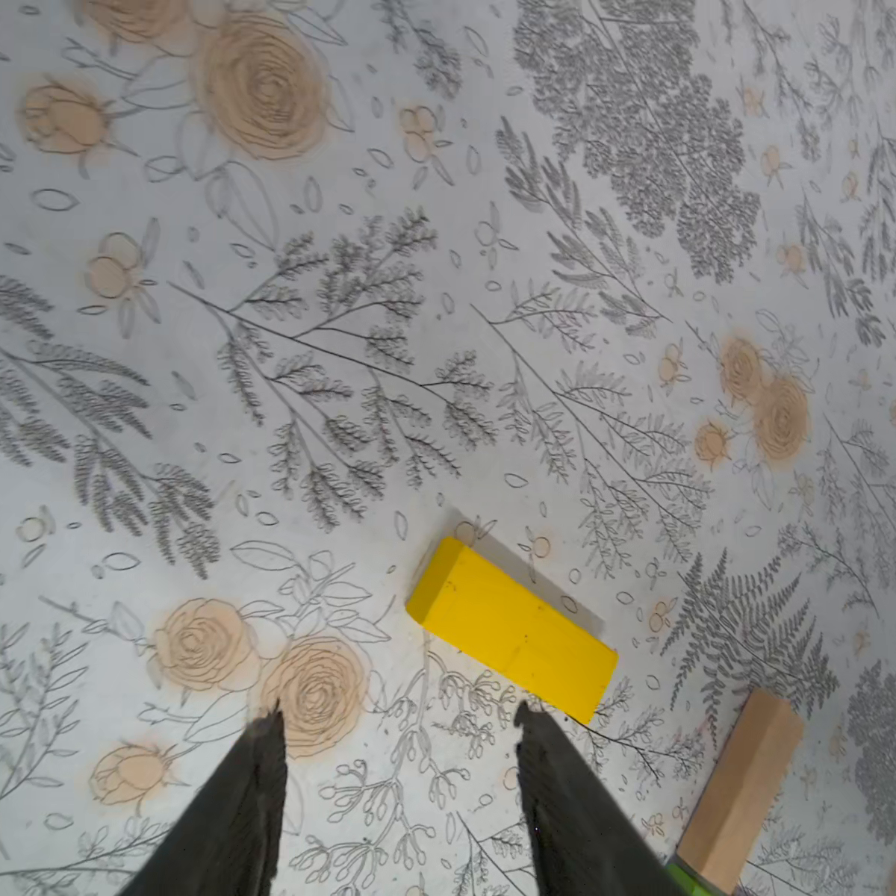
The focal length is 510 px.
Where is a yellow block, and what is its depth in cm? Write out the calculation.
Position in the image: (471, 605)
Endpoints: (493, 668), (537, 597)
Size in the image = sqrt((537 - 493)^2 + (668 - 597)^2) = 84 px
Real size: about 2.9 cm
Depth = focal length * real size / size in the image = 510 * 2.9 / 84 = 17.6 cm
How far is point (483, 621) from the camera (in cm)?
17.6
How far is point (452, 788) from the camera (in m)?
0.19
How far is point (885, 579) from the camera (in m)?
0.31
